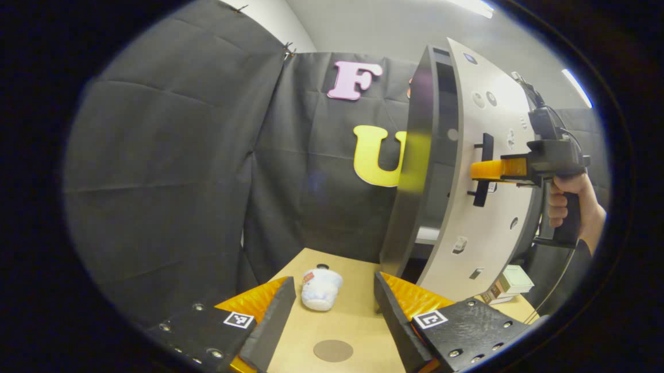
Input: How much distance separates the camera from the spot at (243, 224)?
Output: 96 centimeters.
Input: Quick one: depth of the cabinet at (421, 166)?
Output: 43 centimeters.
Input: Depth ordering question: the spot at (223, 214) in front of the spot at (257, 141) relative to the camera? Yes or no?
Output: Yes.
